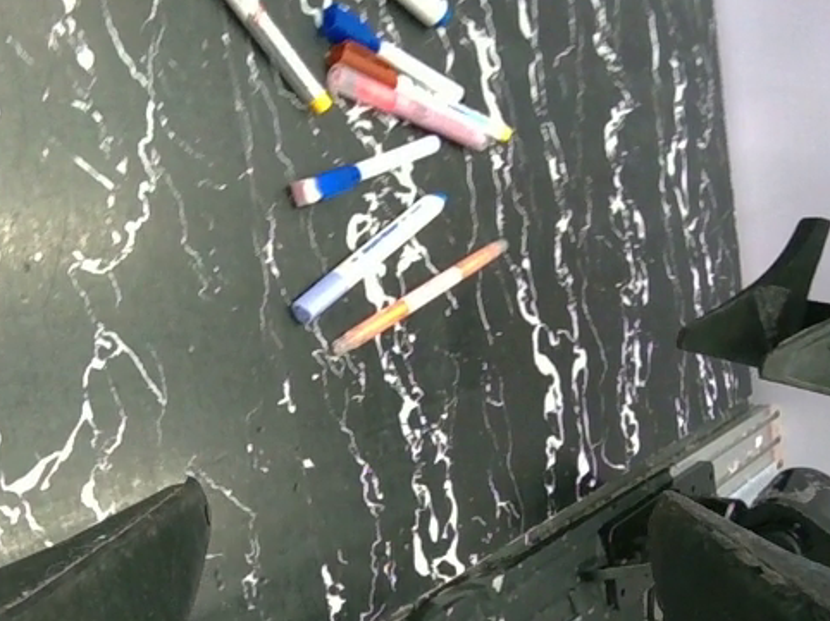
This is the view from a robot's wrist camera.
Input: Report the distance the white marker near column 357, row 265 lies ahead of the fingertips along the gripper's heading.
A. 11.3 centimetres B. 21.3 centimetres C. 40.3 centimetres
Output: B
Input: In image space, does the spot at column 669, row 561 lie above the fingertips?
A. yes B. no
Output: B
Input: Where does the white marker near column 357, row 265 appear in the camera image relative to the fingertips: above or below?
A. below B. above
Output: B
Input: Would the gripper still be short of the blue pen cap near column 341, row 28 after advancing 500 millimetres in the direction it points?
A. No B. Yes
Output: A
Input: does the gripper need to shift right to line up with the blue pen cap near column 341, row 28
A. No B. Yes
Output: A
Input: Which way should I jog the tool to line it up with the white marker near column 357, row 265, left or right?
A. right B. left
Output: B
